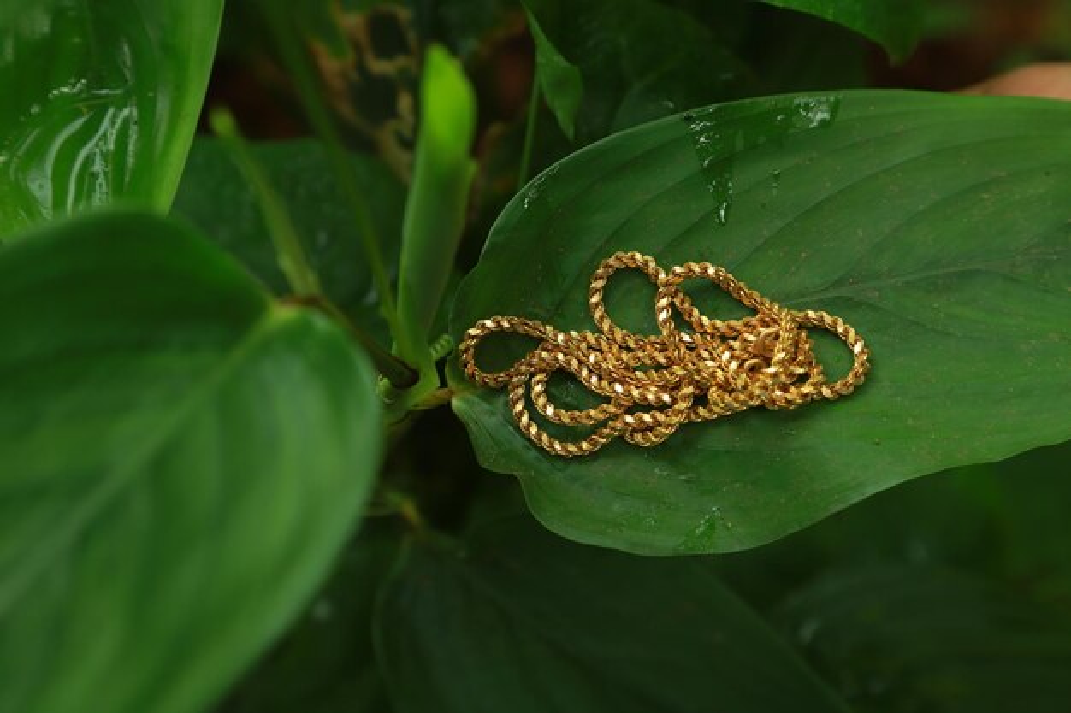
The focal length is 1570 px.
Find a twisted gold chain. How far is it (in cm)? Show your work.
Pixel: (668, 363)
Edge pixels: (469, 377), (863, 346)
Apparent size = sqrt((863 - 469)^2 + (377 - 346)^2) = 395 px
Real size ≈ 8.0 cm
Distance = focal length * real size / apparent size = 1570 * 8.0 / 395 = 31.8 cm
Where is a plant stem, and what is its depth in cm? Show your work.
Pixel: (269, 209)
Edge pixels: (219, 110), (313, 296)
Apparent size = sqrt((313 - 219)^2 + (296 - 110)^2) = 208 px
Real size ≈ 3.4 cm
Distance = focal length * real size / apparent size = 1570 * 3.4 / 208 = 25.7 cm
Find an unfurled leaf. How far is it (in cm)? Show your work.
Pixel: (435, 200)
Edge pixels: (414, 365), (452, 57)
Apparent size = sqrt((452 - 414)^2 + (365 - 57)^2) = 310 px
Real size ≈ 5.4 cm
Distance = focal length * real size / apparent size = 1570 * 5.4 / 310 = 27.3 cm
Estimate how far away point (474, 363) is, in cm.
32.4
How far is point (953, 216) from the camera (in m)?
0.31
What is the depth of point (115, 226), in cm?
24.6
